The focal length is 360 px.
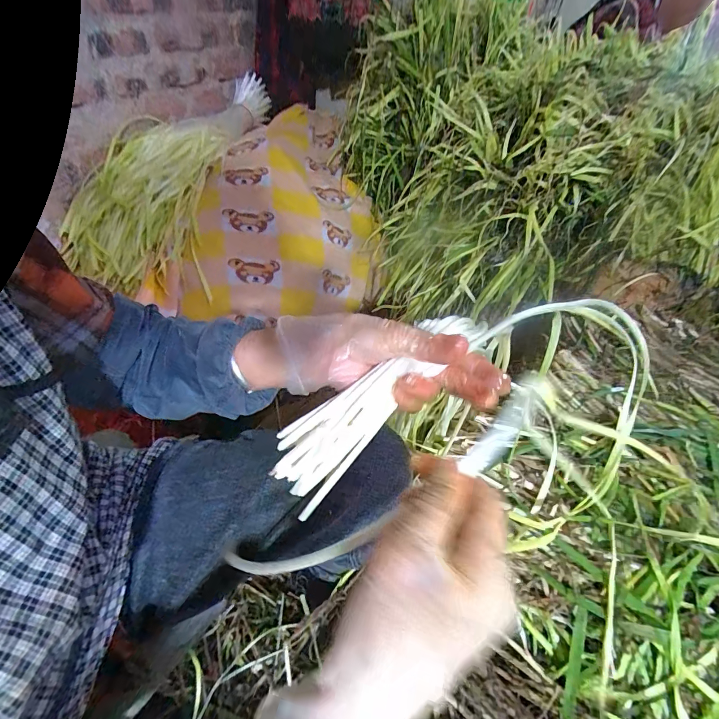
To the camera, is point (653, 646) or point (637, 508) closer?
point (653, 646)

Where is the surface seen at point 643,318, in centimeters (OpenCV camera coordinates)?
(51.9, -7.6, 65.8)

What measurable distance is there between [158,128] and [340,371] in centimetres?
86.2

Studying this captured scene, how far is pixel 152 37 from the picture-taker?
2.541ft

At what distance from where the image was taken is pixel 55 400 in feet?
0.754

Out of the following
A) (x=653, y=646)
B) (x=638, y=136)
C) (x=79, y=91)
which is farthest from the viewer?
(x=79, y=91)

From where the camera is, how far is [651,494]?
0.365 m

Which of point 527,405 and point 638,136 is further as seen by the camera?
point 638,136

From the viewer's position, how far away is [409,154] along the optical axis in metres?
0.811

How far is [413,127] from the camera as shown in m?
0.812

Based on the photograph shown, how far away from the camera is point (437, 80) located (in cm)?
76.2

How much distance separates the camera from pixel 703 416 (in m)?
0.405

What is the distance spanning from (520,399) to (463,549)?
0.314 metres

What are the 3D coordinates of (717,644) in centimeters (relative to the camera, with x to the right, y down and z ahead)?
(29.8, 23.7, 29.9)

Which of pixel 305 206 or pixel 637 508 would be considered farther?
pixel 305 206

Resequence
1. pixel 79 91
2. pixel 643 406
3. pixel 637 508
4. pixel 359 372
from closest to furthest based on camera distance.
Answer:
1. pixel 359 372
2. pixel 637 508
3. pixel 643 406
4. pixel 79 91

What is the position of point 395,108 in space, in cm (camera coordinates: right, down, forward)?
(7.9, -54.8, 78.6)

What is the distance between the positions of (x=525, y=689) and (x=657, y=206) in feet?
2.198

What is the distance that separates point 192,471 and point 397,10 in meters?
0.932

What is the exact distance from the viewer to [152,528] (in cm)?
34.3

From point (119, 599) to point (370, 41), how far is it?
0.985 metres

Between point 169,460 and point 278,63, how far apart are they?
1267 millimetres

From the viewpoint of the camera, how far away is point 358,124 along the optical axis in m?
0.827
